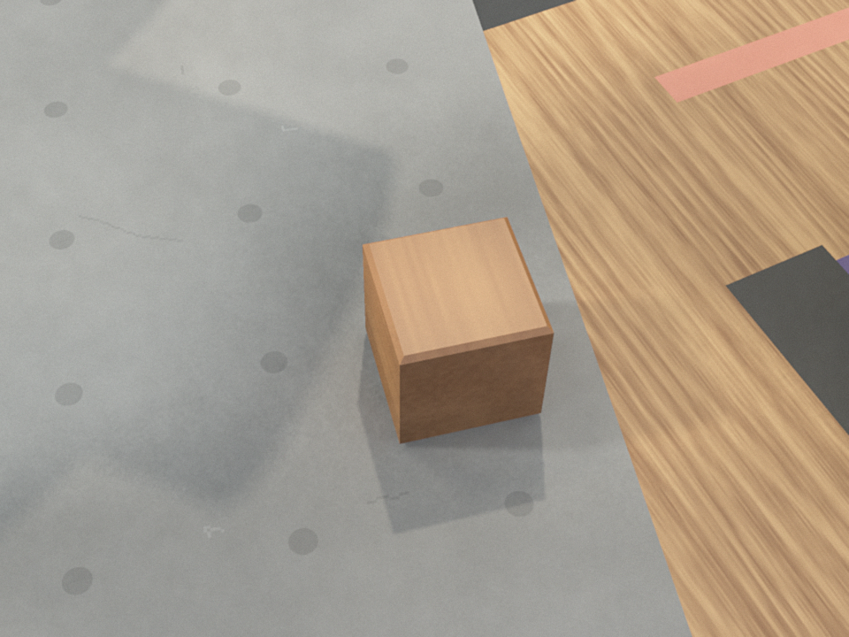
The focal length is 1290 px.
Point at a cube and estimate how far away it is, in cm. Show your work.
Position in the image: (455, 328)
Opposite edges: (437, 230), (480, 426)
Size in the image = √((480 − 437)² + (426 − 230)²) = 201 px
Physical size ≈ 4.7 cm
Distance from the camera = focal length × physical size ÷ size in the image = 1290 × 4.7 ÷ 201 = 30.2 cm
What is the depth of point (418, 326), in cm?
27.9
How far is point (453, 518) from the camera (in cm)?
29.0
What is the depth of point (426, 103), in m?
0.371
